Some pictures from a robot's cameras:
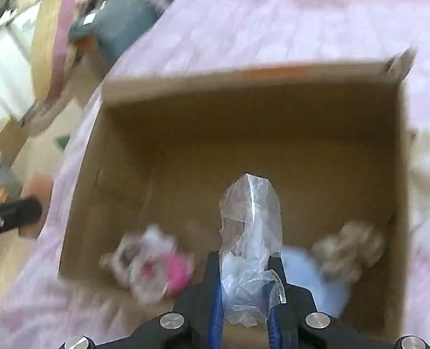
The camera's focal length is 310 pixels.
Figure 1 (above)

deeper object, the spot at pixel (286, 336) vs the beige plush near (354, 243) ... beige plush near (354, 243)
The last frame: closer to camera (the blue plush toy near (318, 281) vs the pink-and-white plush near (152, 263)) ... blue plush toy
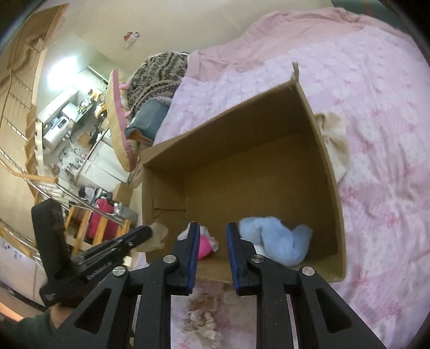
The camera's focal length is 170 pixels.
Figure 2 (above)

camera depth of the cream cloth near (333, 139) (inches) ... 8.0
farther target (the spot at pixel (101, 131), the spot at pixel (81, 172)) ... spot at pixel (101, 131)
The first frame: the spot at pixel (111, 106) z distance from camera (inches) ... 12.0
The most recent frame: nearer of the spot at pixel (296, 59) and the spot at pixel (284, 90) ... spot at pixel (284, 90)
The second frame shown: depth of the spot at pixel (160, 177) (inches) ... 12.4
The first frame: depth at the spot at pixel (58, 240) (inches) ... 16.6
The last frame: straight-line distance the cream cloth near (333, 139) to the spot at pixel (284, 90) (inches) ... 5.5
